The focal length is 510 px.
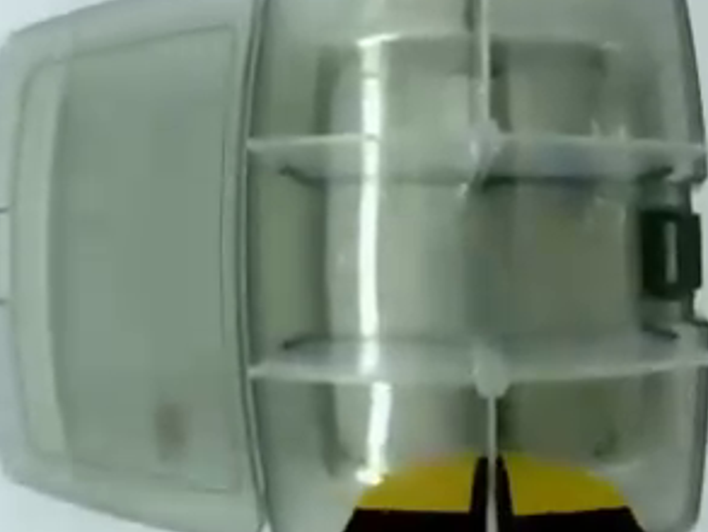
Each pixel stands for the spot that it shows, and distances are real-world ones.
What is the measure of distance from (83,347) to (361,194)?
11.0cm

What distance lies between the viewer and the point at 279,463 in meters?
0.136

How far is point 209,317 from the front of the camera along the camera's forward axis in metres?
0.148

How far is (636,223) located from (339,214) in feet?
0.320

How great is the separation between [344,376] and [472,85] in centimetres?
10.2

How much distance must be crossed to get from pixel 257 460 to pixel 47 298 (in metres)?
0.100

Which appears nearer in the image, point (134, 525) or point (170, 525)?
point (170, 525)

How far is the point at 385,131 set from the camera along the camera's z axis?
0.539 ft

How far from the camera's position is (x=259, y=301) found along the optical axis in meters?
0.135

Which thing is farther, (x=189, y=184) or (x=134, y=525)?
(x=134, y=525)

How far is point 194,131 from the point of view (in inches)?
6.02

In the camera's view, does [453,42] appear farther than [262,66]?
Yes

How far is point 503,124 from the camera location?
0.518ft

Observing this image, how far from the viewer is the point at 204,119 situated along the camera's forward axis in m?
0.153

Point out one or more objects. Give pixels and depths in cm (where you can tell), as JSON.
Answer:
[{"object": "open box", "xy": [469, 255], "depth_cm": 16.0}, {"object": "thin clear divider", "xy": [479, 158]}]

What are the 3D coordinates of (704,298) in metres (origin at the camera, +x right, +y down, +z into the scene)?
(0.119, 0.013, 0.147)

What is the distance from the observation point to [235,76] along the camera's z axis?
0.500 ft

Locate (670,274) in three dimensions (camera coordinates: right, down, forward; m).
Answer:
(0.083, 0.003, 0.118)
